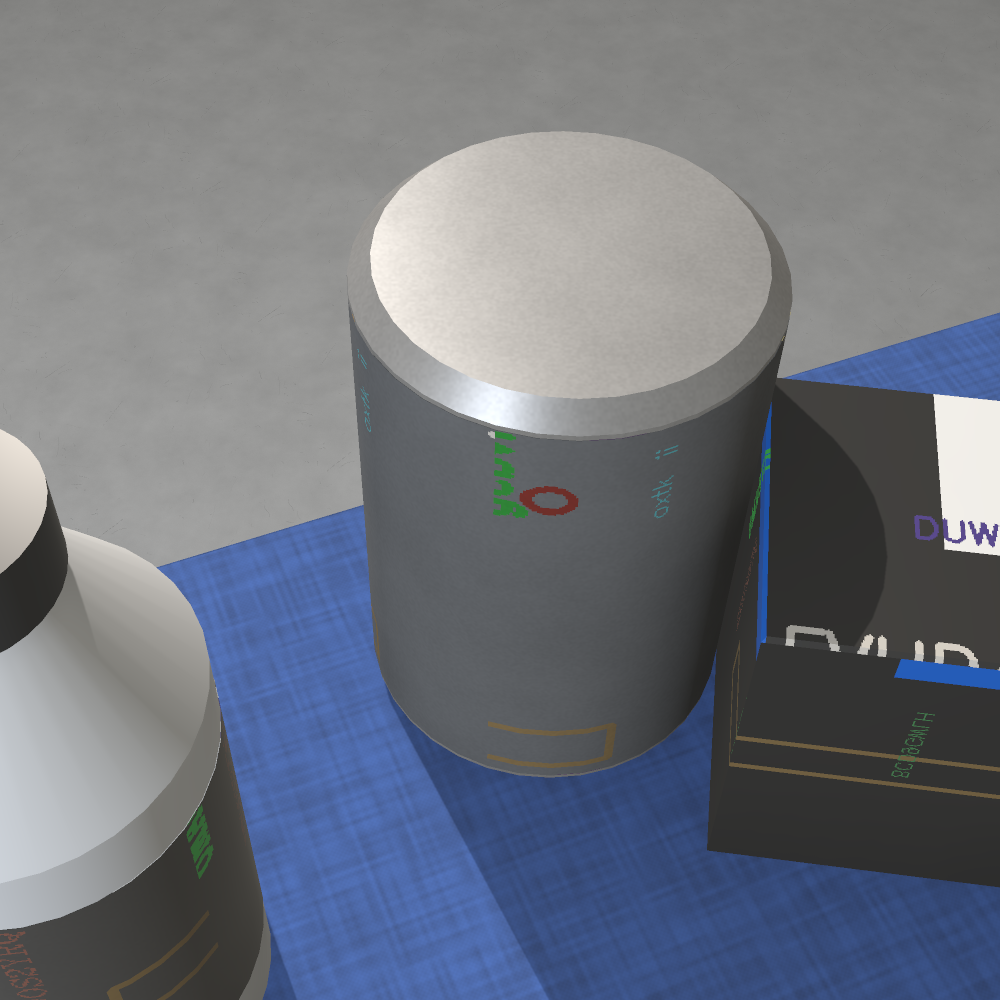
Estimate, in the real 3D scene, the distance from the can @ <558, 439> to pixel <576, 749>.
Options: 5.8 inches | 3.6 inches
3.6 inches
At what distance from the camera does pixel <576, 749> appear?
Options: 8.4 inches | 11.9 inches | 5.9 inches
11.9 inches
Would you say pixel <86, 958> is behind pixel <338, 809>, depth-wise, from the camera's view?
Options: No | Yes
No
